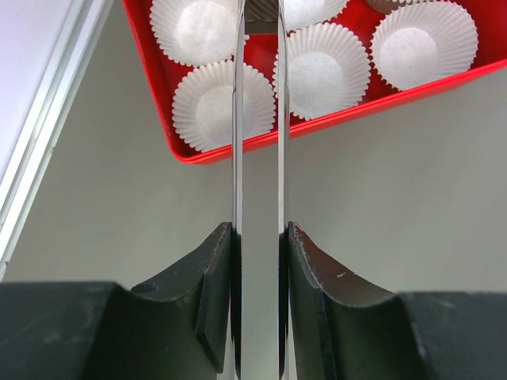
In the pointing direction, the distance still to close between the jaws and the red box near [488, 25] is 15.6 cm.
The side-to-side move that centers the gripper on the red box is 16.6 cm to the right.
